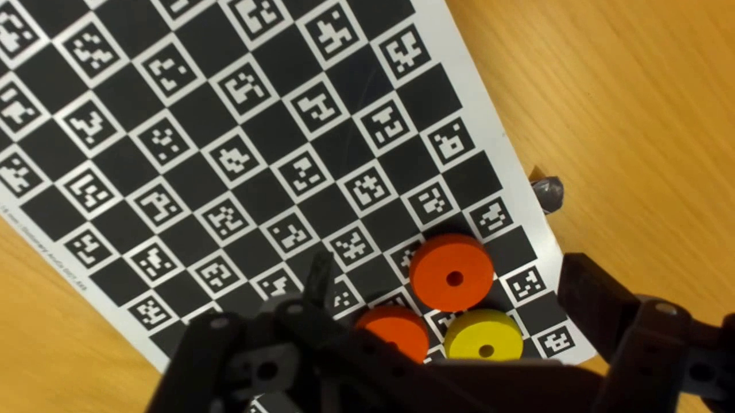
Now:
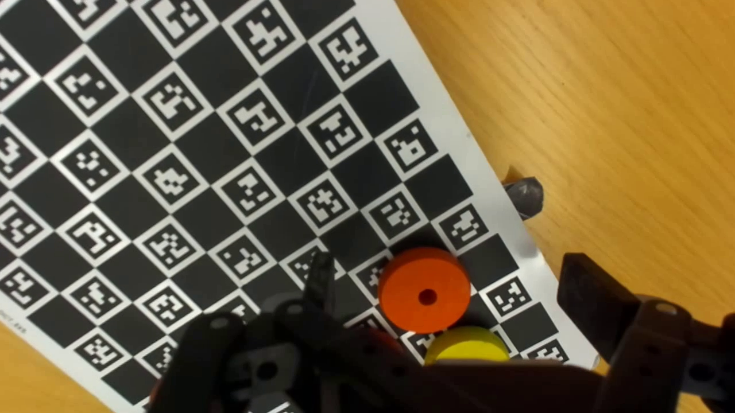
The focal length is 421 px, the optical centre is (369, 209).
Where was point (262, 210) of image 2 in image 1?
[312, 191]
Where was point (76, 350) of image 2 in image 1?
[129, 309]
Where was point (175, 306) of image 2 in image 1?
[224, 274]
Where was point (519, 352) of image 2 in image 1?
[530, 336]
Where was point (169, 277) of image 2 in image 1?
[221, 247]
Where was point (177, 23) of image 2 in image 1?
[256, 19]
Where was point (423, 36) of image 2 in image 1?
[467, 43]
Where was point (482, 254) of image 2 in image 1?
[505, 243]
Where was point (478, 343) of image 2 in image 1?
[495, 324]
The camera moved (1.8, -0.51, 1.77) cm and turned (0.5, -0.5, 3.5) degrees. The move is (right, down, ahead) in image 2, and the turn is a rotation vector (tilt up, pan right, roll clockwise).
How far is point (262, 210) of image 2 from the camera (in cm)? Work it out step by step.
Same point in image 1: (312, 191)
Lens distortion: small
Without the rotation = (312, 191) rotated by (-0.5, 0.5, -3.5) degrees = (315, 198)
Shift in x = 315 − 262 = 53 px
Pixels from centre = 315 − 369 = -54 px
Depth = (focal length × move right − pixels from centre × move ahead) / shift = (421 × 1.8 − (-54) × 1.77) / 53 = (757.8 − (-95.58)) / 53 = 853.38 / 53 = 16.1 cm
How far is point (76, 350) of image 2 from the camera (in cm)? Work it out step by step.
Same point in image 1: (129, 309)
Lens distortion: small
Without the rotation = (129, 309) rotated by (-0.5, 0.5, -3.5) degrees = (140, 327)
Shift in x = 140 − 76 = 64 px
Pixels from centre = 140 − 369 = -229 px
Depth = (focal length × move right − pixels from centre × move ahead) / shift = (421 × 1.8 − (-229) × 1.77) / 64 = (757.8 − (-405.33)) / 64 = 1163.13 / 64 = 18.2 cm
